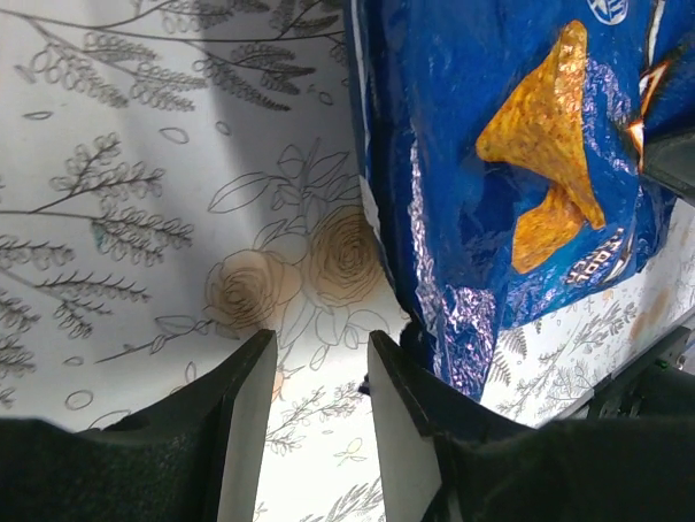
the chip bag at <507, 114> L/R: right
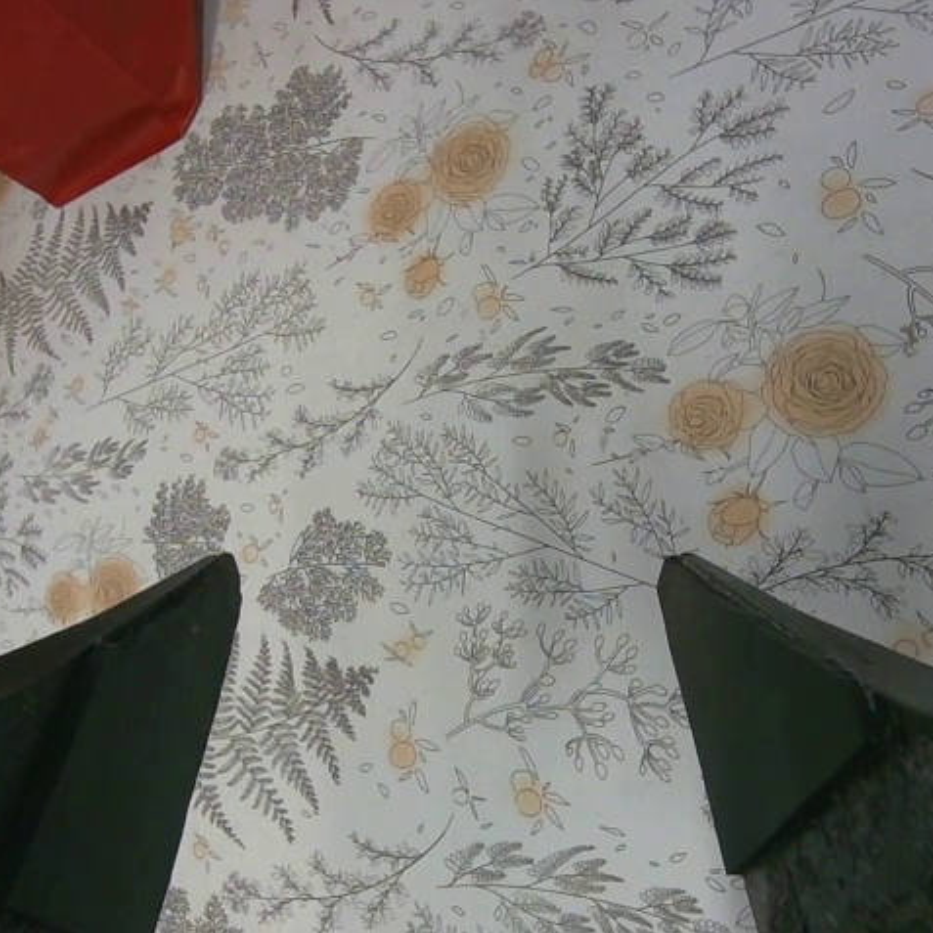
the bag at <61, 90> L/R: left
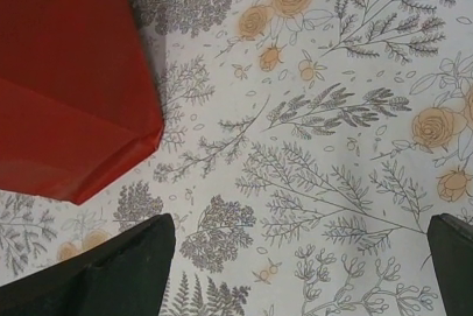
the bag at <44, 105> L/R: left
